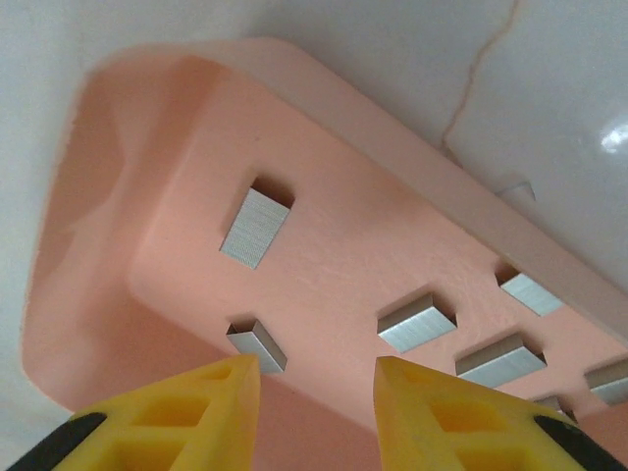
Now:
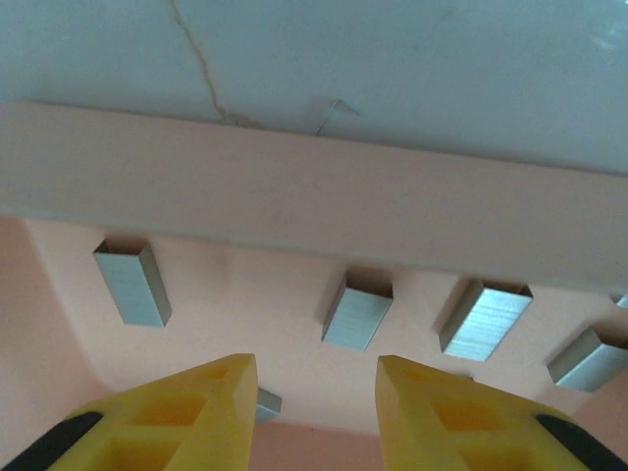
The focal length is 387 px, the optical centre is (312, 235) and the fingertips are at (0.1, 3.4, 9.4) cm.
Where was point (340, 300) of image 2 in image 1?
[418, 312]
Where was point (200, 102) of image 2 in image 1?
[435, 128]
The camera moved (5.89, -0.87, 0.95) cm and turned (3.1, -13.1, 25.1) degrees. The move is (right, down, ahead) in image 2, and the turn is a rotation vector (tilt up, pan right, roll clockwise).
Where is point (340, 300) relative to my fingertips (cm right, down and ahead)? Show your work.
Match in image 1: (418, 312)
Lens distortion: small
Corrected for the turn = (418, 312) rotated by (-3.1, 13.1, -25.1) degrees = (552, 264)
Disparity in x = 552 - 340 = 212 px
Pixels from centre = 552 - 312 = 240 px
Depth = (focal length · move right - pixels from centre · move ahead) / disparity = (387 · 5.89 - 240 · 0.95) / 212 = (2279.43 - 228) / 212 = 2051.43 / 212 = 9.7 cm
Right of the camera = (x - centre x) · depth / focal length = (340 - 312) · 9.7 / 387 = 0.7 cm
Down from the camera = (y - centre y) · depth / focal length = (300 - 235) · 9.7 / 387 = 1.6 cm
Offset = (right, down, depth) - fingertips = (0.7, 1.6, 9.7) - (0.1, 3.4, 9.4) = (0.6, -1.8, 0.3) cm
If I closed now, would that point be between the fingertips? maybe
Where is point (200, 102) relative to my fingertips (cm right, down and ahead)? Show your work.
Match in image 1: (435, 128)
Lens distortion: small
Corrected for the turn = (435, 128) rotated by (-3.1, 13.1, -25.1) degrees = (476, 77)
Disparity in x = 476 - 200 = 276 px
Pixels from centre = 476 - 312 = 164 px
Depth = (focal length · move right - pixels from centre · move ahead) / disparity = (387 · 5.89 - 164 · 0.95) / 276 = (2279.43 - 155.8) / 276 = 2123.63 / 276 = 7.7 cm
Right of the camera = (x - centre x) · depth / focal length = (200 - 312) · 7.7 / 387 = -2.2 cm
Down from the camera = (y - centre y) · depth / focal length = (102 - 235) · 7.7 / 387 = -2.6 cm
Offset = (right, down, depth) - fingertips = (-2.2, -2.6, 7.7) - (0.1, 3.4, 9.4) = (-2.3, -6.0, -1.7) cm
If I closed now, would that point be between the fingertips? no
